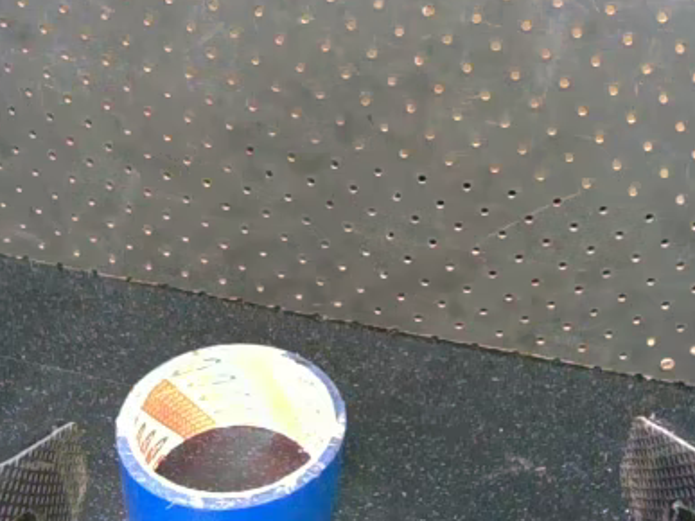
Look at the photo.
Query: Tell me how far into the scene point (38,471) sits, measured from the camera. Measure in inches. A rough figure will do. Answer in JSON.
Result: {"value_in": 3}
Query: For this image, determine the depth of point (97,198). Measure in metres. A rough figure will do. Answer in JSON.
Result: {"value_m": 0.38}
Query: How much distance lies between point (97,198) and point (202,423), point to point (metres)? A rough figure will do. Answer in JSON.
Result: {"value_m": 0.18}
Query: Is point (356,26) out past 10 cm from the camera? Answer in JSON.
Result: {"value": true}
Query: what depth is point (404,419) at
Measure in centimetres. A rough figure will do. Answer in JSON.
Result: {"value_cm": 31}
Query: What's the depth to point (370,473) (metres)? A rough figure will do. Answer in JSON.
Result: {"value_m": 0.28}
